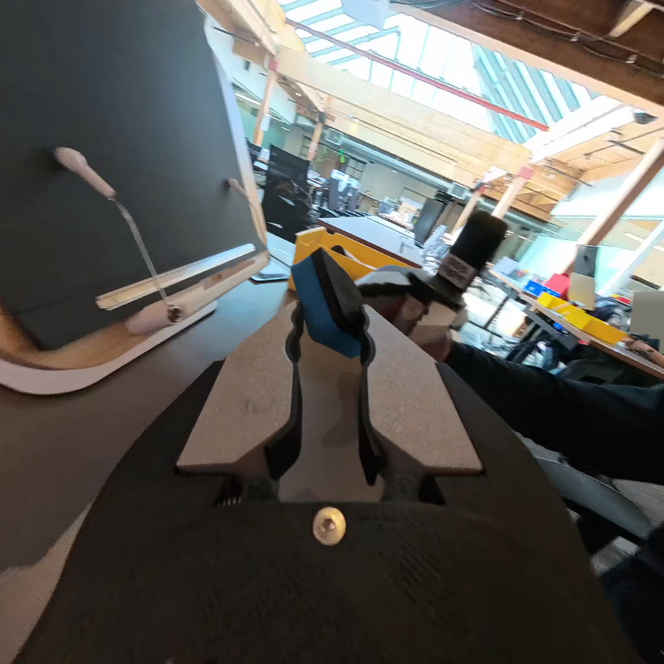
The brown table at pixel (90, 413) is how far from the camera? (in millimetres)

199 millimeters

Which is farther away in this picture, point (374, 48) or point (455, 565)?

point (374, 48)

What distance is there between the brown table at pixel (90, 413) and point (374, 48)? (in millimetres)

7089 millimeters

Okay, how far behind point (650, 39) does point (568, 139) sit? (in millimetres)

1987 millimeters

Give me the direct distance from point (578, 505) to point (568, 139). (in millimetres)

6725 millimeters

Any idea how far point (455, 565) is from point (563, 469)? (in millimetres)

589 millimeters

